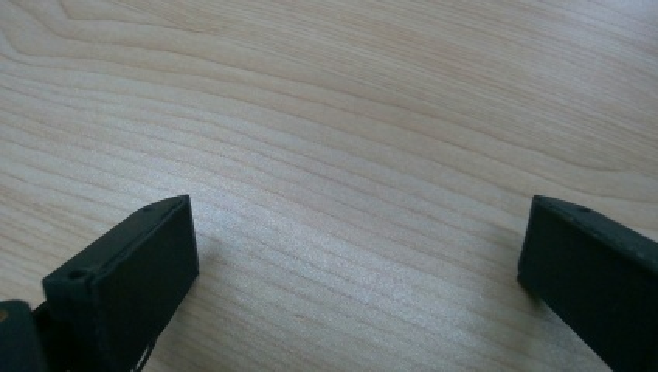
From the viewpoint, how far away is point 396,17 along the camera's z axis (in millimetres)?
145

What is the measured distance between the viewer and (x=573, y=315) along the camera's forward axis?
0.071 m

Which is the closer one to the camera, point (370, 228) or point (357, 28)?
point (370, 228)

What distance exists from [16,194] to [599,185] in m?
0.188

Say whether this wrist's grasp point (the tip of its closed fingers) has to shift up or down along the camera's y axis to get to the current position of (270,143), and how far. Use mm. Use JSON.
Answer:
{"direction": "up", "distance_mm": 21}

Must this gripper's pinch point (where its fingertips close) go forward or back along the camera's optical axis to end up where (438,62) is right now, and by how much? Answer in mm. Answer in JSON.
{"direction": "forward", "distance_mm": 21}

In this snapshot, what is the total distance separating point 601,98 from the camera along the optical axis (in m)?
0.125

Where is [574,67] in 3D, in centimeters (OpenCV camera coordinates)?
(9.7, -4.7, 13.2)

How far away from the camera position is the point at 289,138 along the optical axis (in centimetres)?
11.7

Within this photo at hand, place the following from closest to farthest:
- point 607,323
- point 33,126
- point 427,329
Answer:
point 607,323 < point 427,329 < point 33,126

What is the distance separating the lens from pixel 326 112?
0.122 meters

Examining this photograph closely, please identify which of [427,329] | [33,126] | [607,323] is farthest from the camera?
[33,126]

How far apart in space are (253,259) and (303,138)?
0.145 ft

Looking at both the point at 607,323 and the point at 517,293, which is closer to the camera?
the point at 607,323

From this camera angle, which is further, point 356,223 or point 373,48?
point 373,48

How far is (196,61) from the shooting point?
5.26 inches

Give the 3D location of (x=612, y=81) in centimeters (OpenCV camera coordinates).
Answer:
(10.9, -4.0, 12.9)

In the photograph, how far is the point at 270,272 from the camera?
0.317ft

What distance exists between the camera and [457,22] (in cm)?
14.4

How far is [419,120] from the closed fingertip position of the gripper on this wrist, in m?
0.039

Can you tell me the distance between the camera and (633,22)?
14.3 centimetres

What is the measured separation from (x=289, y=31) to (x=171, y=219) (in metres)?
0.102

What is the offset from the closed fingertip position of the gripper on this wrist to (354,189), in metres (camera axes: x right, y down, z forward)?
(0.000, -0.005, -0.004)

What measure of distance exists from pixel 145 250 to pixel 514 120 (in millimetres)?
122

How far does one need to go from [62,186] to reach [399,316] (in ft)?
0.369

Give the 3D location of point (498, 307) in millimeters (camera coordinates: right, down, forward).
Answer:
(47, 34, 92)
